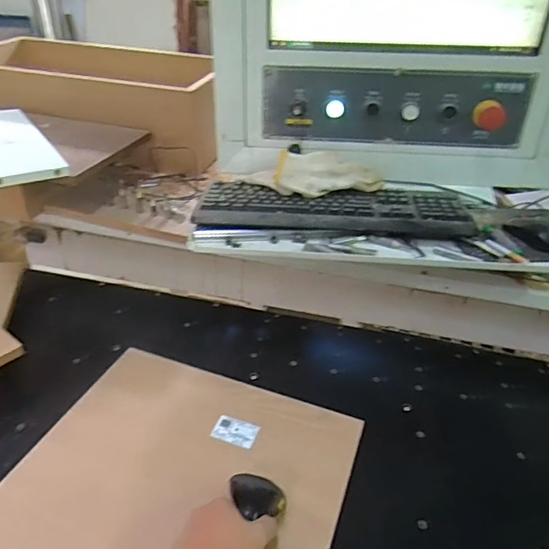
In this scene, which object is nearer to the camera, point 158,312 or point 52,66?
point 158,312

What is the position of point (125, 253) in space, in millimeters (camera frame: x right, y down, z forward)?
(-413, -59, 1330)

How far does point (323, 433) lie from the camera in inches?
26.89

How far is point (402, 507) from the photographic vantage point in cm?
68.1

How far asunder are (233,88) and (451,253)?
466 millimetres

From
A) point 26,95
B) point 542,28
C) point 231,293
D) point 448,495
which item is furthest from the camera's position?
point 231,293

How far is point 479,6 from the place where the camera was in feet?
2.52

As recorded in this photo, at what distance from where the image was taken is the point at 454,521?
2.110 feet

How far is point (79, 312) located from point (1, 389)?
19.2 centimetres

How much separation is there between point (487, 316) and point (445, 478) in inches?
24.44

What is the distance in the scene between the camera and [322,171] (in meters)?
0.81

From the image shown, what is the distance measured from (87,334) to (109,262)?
52.0cm

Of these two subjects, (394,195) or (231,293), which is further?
(231,293)

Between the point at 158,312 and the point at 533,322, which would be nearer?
the point at 158,312

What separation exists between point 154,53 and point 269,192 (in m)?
0.81

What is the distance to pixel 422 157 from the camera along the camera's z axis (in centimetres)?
88.2

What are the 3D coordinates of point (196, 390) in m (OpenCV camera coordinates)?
(-0.120, 0.177, 0.735)

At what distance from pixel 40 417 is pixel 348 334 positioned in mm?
530

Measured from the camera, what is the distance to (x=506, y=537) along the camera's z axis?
615mm

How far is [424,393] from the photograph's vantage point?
78.6cm

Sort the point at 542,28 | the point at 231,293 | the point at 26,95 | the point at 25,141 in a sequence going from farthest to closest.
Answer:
the point at 231,293, the point at 26,95, the point at 25,141, the point at 542,28

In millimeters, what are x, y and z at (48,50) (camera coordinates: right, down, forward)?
(-644, -639, 1373)

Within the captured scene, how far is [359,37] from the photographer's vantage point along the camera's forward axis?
0.81 metres
